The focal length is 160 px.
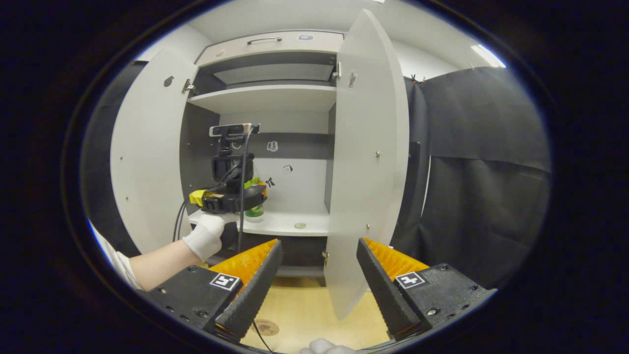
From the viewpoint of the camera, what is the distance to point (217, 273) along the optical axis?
6.6 centimetres

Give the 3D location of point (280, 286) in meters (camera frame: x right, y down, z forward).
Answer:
(-0.141, 0.487, 0.488)

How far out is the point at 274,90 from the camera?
1.193ft

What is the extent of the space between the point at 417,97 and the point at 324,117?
834 millimetres

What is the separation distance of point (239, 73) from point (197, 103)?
21.7 cm

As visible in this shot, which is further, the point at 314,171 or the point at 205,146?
the point at 314,171

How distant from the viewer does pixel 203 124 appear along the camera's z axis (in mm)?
432

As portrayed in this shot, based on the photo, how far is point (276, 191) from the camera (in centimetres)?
65.1

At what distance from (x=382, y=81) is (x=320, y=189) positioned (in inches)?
22.03

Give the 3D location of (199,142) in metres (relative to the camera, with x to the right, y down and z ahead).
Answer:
(-0.411, -0.154, 0.431)

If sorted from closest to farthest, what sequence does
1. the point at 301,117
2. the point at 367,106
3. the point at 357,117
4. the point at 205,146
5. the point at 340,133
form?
the point at 367,106
the point at 357,117
the point at 340,133
the point at 205,146
the point at 301,117

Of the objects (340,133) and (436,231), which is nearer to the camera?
(340,133)

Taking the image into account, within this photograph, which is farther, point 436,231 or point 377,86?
point 436,231

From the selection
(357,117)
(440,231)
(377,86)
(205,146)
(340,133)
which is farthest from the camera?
(440,231)

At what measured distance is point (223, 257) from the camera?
0.48 meters

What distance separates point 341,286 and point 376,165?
322 mm

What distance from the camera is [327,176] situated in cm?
62.7

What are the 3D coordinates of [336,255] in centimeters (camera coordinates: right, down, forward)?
(5.4, 21.2, 34.8)

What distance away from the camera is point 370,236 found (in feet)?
0.59

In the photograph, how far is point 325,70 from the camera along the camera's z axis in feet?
1.47

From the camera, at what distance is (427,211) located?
2.922 ft

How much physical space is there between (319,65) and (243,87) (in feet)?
1.17

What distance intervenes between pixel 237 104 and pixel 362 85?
455 millimetres
